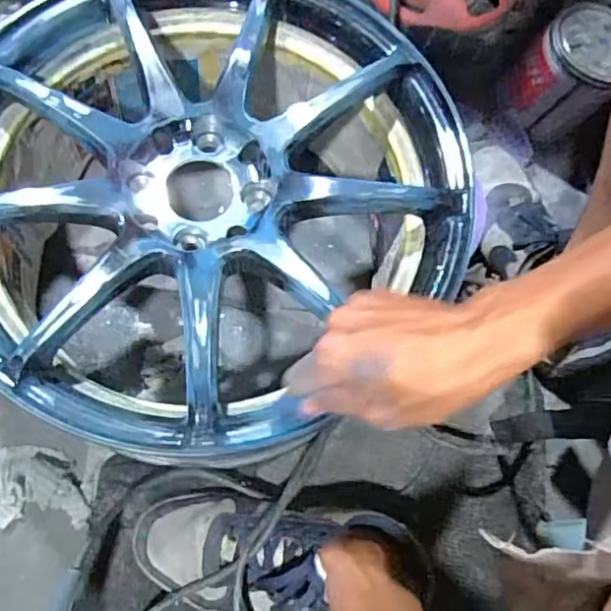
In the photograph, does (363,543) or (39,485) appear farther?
(39,485)

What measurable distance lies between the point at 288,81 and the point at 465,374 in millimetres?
390

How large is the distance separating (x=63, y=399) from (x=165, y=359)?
0.185 metres

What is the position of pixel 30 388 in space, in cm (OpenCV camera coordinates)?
(-19.3, 5.8, 39.8)

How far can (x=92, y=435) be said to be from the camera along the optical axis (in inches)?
15.34

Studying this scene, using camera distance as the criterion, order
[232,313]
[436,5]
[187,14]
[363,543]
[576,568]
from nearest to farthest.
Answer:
[576,568], [363,543], [187,14], [232,313], [436,5]

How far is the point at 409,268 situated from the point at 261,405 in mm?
168

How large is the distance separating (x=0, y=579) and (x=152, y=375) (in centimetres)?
23.4

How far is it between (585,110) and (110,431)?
2.045ft

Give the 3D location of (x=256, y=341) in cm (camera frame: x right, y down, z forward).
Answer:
(-5.4, 3.9, 63.0)

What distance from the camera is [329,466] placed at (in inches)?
23.78

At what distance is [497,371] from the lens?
327 millimetres

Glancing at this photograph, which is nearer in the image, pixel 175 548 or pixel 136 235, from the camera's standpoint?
pixel 136 235

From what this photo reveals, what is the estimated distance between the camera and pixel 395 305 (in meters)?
0.365

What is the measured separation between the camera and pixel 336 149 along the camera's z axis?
64.6 centimetres

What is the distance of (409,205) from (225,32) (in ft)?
0.856

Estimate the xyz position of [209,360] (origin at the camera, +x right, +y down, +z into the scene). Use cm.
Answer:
(-6.8, 3.8, 41.0)

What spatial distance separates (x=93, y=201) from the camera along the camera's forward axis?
0.450 meters

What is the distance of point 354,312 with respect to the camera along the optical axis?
1.204 ft

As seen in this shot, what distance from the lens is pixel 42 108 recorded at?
460mm

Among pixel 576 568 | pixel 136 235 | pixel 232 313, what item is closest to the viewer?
pixel 576 568

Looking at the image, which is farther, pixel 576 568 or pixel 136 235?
pixel 136 235

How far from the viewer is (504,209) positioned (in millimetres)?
660
